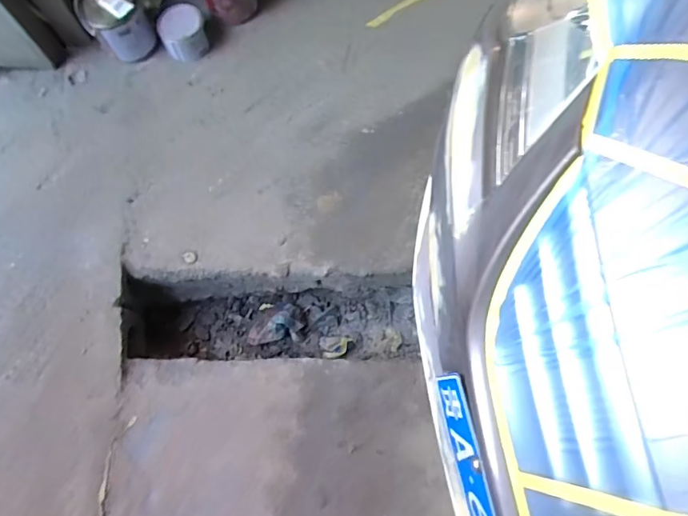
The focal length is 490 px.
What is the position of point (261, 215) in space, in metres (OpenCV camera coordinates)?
(-0.229, -0.117, 1.360)

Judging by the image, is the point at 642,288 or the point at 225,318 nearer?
the point at 642,288

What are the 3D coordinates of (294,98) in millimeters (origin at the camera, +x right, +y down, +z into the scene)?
(-152, -486, 1488)

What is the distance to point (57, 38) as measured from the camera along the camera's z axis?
1504 mm

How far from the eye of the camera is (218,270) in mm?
1330

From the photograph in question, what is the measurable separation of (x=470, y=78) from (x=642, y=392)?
43.1 centimetres

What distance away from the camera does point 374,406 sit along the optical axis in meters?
1.169

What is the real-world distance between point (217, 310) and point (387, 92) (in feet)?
2.732

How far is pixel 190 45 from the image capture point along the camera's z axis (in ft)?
4.926

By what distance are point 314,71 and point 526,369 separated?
124.6 cm

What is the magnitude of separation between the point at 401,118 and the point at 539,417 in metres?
1.089

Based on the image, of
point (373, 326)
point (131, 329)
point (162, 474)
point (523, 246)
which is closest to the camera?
point (523, 246)

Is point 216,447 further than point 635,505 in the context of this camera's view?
Yes

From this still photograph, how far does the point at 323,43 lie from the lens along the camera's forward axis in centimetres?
156.9

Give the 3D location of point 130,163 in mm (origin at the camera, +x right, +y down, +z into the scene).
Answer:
(-602, -267, 1383)

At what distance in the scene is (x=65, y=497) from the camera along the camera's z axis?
109.3cm

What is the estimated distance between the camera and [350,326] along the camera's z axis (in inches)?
57.53

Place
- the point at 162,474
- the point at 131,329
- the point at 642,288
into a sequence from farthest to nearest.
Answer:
the point at 131,329, the point at 162,474, the point at 642,288

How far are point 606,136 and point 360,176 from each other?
3.159 ft

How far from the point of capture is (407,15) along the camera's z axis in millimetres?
1555

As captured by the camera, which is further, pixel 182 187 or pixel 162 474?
pixel 182 187

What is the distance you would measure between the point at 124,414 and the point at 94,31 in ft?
3.565

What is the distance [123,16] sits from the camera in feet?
4.539
